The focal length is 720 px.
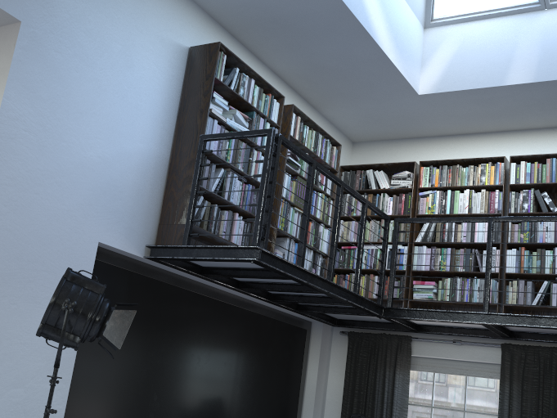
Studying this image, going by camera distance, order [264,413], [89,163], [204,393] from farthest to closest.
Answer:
[264,413], [204,393], [89,163]

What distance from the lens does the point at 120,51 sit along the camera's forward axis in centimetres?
498

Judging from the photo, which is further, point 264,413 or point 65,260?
point 264,413

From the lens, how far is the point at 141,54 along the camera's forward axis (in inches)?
204

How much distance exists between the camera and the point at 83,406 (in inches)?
188

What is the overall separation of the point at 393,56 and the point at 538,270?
7.69ft

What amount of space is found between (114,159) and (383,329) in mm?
3654

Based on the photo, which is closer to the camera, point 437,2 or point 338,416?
point 437,2

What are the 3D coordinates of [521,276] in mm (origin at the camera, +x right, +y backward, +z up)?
(2236, -6774, -617)

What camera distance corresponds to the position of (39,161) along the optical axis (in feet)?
14.3

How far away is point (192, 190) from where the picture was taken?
5.13 meters

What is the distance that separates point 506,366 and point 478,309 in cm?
61

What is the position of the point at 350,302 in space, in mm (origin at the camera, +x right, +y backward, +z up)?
(581, -5904, -754)

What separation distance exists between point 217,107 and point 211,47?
1.57 feet

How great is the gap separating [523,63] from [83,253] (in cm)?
417

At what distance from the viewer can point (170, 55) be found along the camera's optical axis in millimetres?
5462

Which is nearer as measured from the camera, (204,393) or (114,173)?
(114,173)

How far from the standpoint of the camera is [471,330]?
276 inches

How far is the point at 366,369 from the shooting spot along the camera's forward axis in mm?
7325

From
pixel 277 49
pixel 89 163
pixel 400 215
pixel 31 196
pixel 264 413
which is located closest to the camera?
pixel 31 196

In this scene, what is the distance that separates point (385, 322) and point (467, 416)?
1166 millimetres

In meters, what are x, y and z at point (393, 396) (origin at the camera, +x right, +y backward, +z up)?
(1.12, -7.15, -1.83)

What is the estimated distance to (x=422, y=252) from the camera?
23.7 ft
